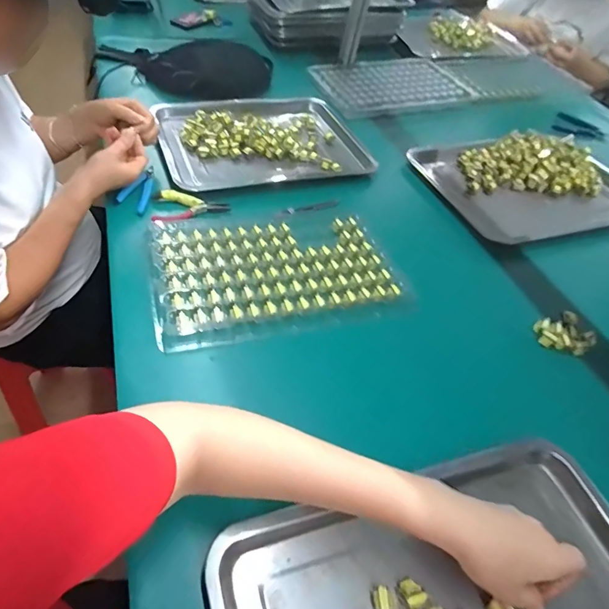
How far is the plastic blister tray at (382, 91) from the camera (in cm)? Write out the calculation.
Edges: (308, 68), (477, 98)
True size across the line of sight ≈ 42.1 cm
Size in the image = sqrt((477 - 308)^2 + (98 - 68)^2) = 172 px
Focal length ≈ 410 px
Distance = focal length * true size / size in the image = 410 * 42.1 / 172 = 100.4 cm
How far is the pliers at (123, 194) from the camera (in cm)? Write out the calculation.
Edges: (151, 167), (139, 215)
True size across the line of sight ≈ 8.2 cm
Size in the image = sqrt((151 - 139)^2 + (215 - 167)^2) = 49 px
Distance = focal length * true size / size in the image = 410 * 8.2 / 49 = 68.6 cm
